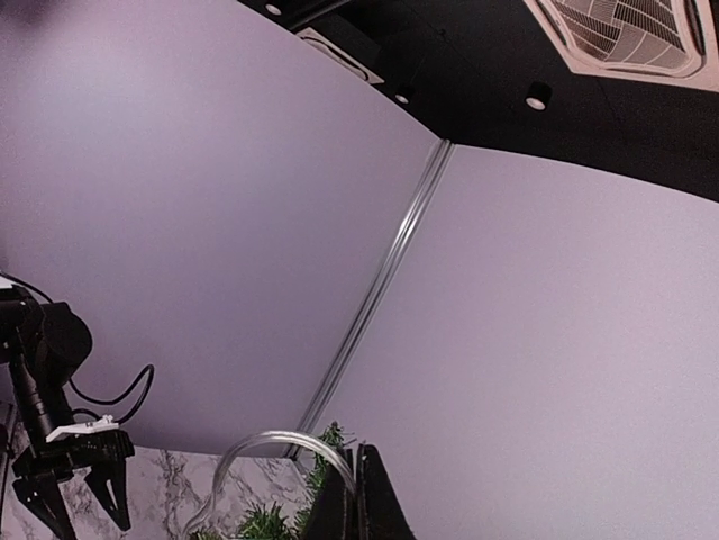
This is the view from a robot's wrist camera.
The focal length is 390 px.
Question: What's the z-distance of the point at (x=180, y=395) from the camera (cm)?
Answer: 78.2 centimeters

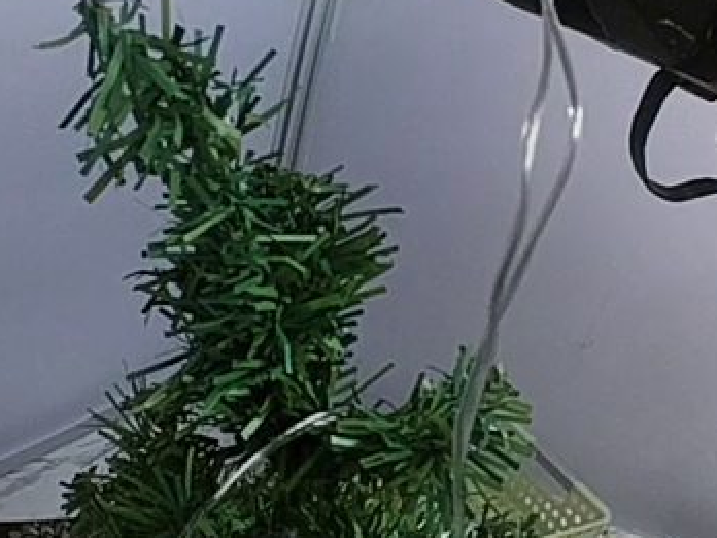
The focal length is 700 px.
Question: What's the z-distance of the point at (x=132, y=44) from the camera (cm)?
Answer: 11.3 centimeters

